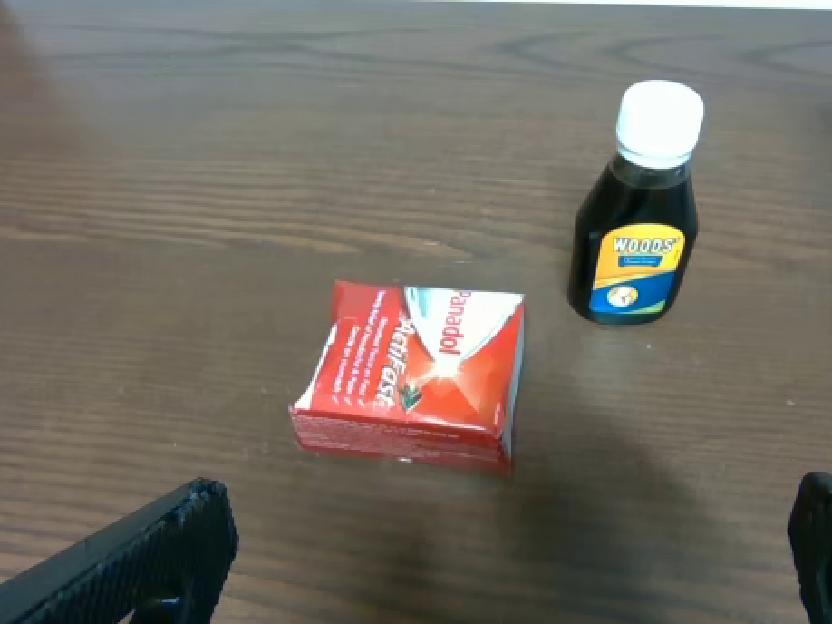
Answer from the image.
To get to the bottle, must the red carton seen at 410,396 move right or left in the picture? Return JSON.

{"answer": "right"}

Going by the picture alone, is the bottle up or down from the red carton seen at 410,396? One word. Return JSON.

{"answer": "up"}

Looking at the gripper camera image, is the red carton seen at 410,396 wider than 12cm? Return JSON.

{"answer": false}

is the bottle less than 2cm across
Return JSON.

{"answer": false}

